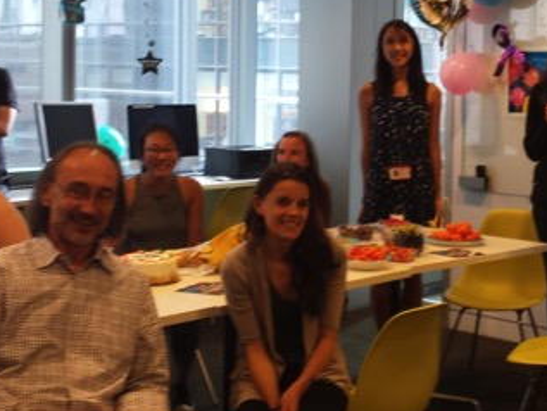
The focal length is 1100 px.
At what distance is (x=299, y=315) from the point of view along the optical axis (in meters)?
3.35

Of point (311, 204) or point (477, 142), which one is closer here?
point (311, 204)

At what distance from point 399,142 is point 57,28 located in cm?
297

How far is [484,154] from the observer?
20.7ft

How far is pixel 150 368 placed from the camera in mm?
2867

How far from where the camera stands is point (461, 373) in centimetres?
558

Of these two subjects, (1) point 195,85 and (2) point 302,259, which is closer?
(2) point 302,259

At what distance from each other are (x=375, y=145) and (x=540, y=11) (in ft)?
4.93

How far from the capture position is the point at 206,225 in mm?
6824

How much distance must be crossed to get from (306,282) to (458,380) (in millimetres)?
2355

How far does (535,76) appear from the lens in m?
6.00

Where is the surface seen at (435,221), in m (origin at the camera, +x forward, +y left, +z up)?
(5.16, -0.77, -0.08)

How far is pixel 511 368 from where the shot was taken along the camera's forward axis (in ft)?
18.6

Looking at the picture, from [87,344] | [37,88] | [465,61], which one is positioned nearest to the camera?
[87,344]

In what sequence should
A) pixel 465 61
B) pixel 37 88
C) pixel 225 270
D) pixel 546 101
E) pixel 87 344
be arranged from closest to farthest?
pixel 87 344, pixel 225 270, pixel 546 101, pixel 465 61, pixel 37 88

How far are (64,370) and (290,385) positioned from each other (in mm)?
793

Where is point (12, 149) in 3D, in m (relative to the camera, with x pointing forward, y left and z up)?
(7.24, 1.67, 0.37)

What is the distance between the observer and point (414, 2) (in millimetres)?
5846

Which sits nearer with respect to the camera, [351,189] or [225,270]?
[225,270]

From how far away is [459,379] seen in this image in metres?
5.48

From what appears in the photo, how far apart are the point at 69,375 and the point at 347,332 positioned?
389 centimetres

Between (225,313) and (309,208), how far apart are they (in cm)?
41

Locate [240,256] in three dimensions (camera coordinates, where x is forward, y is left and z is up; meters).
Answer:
(3.28, 0.09, -0.15)
